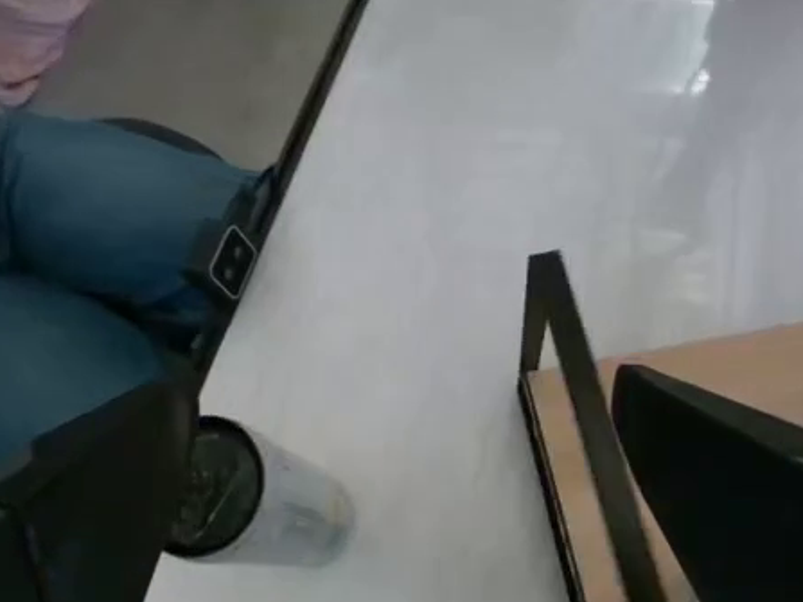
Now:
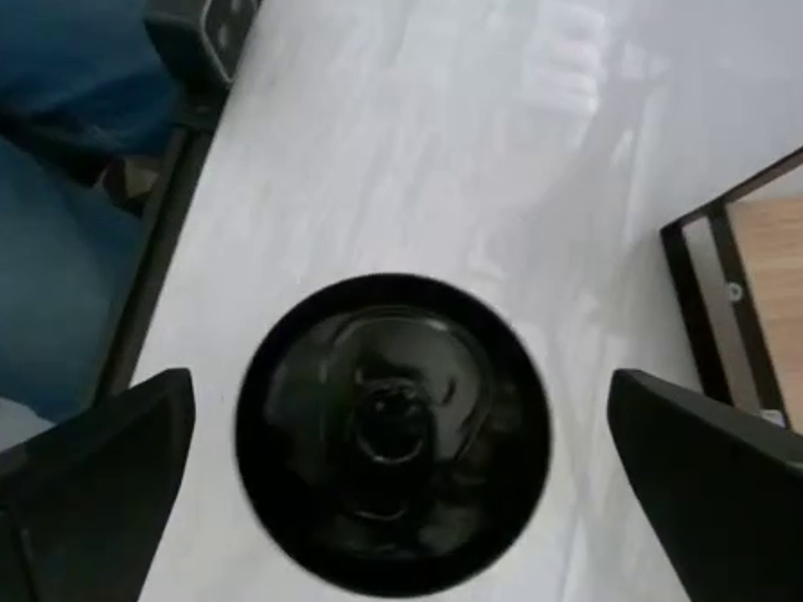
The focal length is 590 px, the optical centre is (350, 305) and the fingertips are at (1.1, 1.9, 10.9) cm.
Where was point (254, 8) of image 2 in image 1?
[252, 253]
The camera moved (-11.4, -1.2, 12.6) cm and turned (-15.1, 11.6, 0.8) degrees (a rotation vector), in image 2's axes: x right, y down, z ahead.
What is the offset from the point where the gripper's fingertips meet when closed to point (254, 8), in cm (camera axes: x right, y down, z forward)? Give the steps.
In image 1: (252, 253)
Lens distortion: small
With the camera's turn undone = (252, 253) rotated by (15.1, -11.6, -0.8) degrees = (110, 82)
Shift in x = 110 - 254 = -144 px
Pixels from centre = 110 - 350 = -240 px
Depth = (focal length × move right - pixels from centre × move ahead) / shift = (590 × (-11.4) - (-240) × 12.6) / (-144) = (-6726 - (-3024)) / (-144) = -3702 / (-144) = 25.7 cm
Right of the camera = (x - centre x) × depth / focal length = (254 - 350) × 25.7 / 590 = -4.2 cm
Down from the camera = (y - centre y) × depth / focal length = (8 - 305) × 25.7 / 590 = -12.9 cm
From the fingertips = (right, down, depth) - fingertips = (-4.2, -12.9, 25.7) - (1.1, 1.9, 10.9) = (-5.3, -14.8, 14.8) cm
Between the fingers? no
